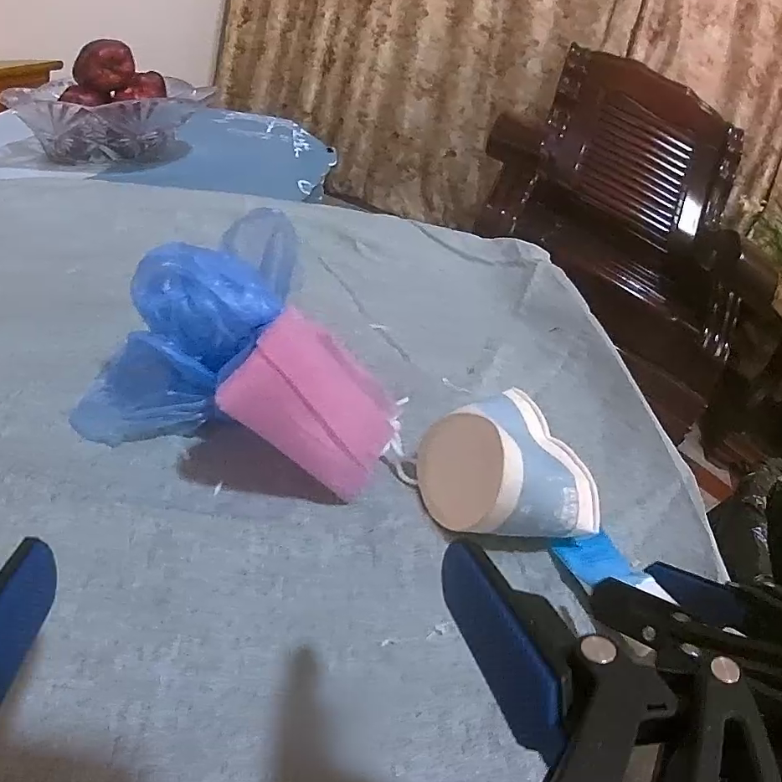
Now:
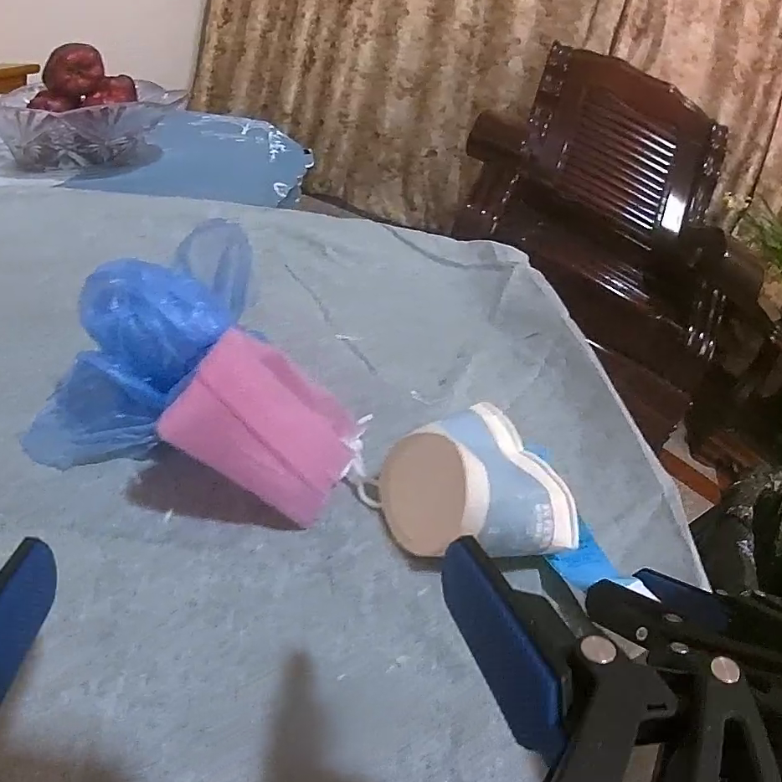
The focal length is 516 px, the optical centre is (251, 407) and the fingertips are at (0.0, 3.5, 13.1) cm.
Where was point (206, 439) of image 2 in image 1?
[262, 412]
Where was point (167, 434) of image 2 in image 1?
[225, 407]
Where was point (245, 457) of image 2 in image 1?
[299, 430]
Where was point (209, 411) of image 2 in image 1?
[266, 385]
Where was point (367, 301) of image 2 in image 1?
[398, 295]
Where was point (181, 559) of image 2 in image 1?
[231, 530]
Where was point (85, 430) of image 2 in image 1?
[135, 407]
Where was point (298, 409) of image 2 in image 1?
[348, 386]
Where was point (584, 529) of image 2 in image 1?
[602, 518]
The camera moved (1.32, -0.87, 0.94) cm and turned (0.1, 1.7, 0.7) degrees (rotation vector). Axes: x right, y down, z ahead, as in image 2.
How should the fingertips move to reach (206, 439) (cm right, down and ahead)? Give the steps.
In image 1: (262, 412)
Lens distortion: small
Corrected for the turn = (262, 412) rotated by (-0.1, -1.7, -0.7) degrees = (247, 413)
Disparity in x = 247 - 206 = 41 px
Pixels from centre = 247 - 251 = -4 px
Depth = (focal length * move right - pixels from centre * move ahead) / disparity = (516 * 1.32 - (-4) * 0.94) / 41 = (681.12 - (-3.76)) / 41 = 684.88 / 41 = 16.7 cm
Right of the camera = (x - centre x) * depth / focal length = (206 - 251) * 16.7 / 516 = -1.5 cm
Down from the camera = (y - centre y) * depth / focal length = (439 - 407) * 16.7 / 516 = 1.0 cm
From the fingertips = (right, down, depth) - fingertips = (-1.5, 1.0, 16.7) - (0.0, 3.5, 13.1) = (-1.5, -2.5, 3.6) cm
If I closed now, would that point be between the fingertips? no
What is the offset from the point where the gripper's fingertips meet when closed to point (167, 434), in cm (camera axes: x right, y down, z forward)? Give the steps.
In image 1: (225, 407)
Lens distortion: small
Corrected for the turn = (225, 407) rotated by (-0.1, -1.7, -0.7) degrees = (210, 408)
Disparity in x = 210 - 167 = 43 px
Pixels from centre = 210 - 251 = -41 px
Depth = (focal length * move right - pixels from centre * move ahead) / disparity = (516 * 1.32 - (-41) * 0.94) / 43 = (681.12 - (-38.54)) / 43 = 719.66 / 43 = 16.7 cm
Right of the camera = (x - centre x) * depth / focal length = (167 - 251) * 16.7 / 516 = -2.7 cm
Down from the camera = (y - centre y) * depth / focal length = (434 - 407) * 16.7 / 516 = 0.9 cm
From the fingertips = (right, down, depth) - fingertips = (-2.7, 0.9, 16.7) - (0.0, 3.5, 13.1) = (-2.7, -2.6, 3.6) cm
If I closed now, would that point be between the fingertips? no
